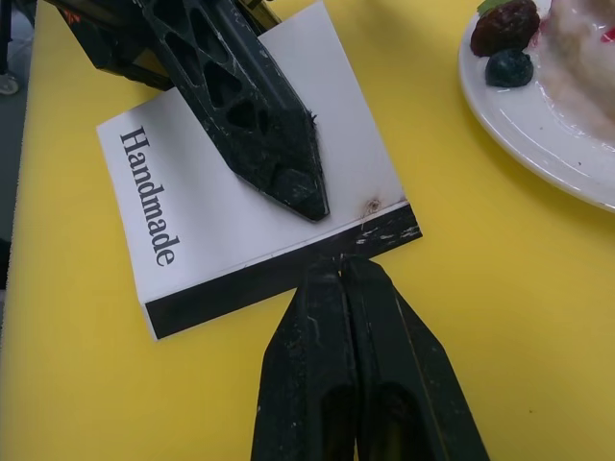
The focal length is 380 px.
Report the depth value at the matchbox at (279, 279). In millimeters, please.

Roughly 107 mm.

What's the distance to point (273, 273) from the camera position, in millimeters?

Roughly 107 mm.

Say the depth of point (536, 201). In millimeters, please.

Roughly 119 mm.

From where the camera sits, does point (241, 82) lie nearer than point (307, 292)? Yes or no?

No.

Say the depth of point (521, 309). In millimeters, please.

Roughly 102 mm.

Depth reading at point (612, 124), in millimeters?

Roughly 106 mm.

How far does point (268, 159) lie from the point of view of this shot, in millimeters?

Roughly 105 mm.

Straight-line distance, point (536, 201) to the matchbox at (279, 279), in millimeters?

Roughly 86 mm.

